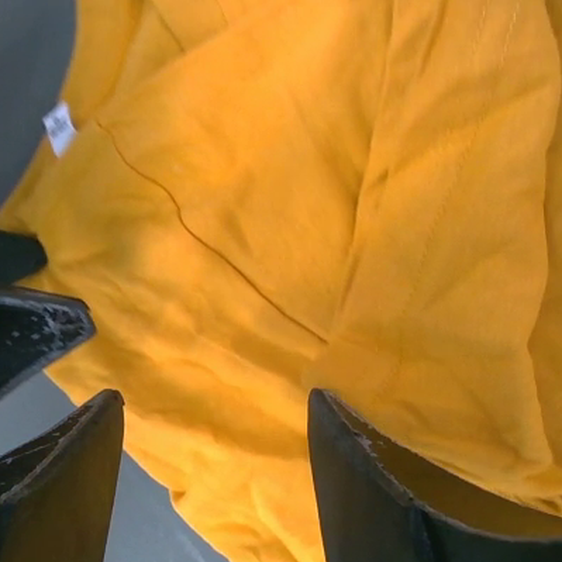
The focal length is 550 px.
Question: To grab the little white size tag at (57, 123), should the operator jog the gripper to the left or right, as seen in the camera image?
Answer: left

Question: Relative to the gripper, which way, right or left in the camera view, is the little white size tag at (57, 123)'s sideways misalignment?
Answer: left

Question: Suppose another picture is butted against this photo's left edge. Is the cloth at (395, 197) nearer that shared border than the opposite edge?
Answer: no

